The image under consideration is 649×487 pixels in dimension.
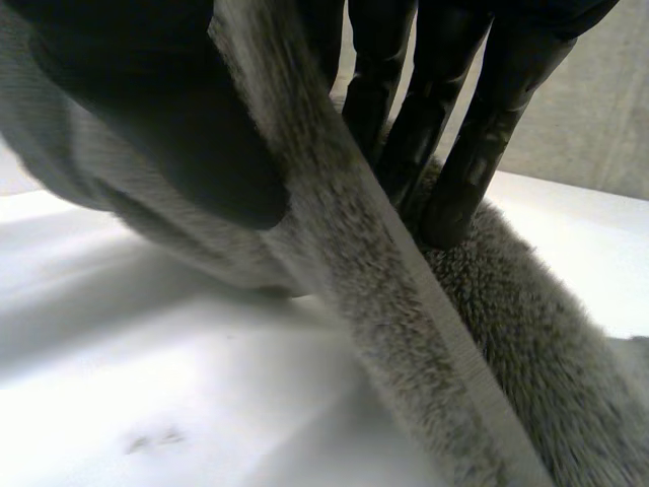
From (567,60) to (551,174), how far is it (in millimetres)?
170

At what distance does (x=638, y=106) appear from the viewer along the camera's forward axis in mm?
545

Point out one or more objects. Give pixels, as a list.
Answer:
- towel (385, 295)

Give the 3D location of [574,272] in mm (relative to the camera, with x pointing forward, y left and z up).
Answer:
(399, -255, -32)

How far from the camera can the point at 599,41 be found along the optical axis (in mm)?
554

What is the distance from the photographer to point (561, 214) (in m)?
0.526

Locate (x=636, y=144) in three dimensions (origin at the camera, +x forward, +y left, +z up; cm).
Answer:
(55.9, -44.6, 13.5)

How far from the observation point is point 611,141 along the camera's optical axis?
0.578 m

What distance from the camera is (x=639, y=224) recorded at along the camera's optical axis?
0.497 m

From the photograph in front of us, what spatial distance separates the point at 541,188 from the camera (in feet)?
2.035

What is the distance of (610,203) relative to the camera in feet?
1.837

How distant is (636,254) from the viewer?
43.0cm
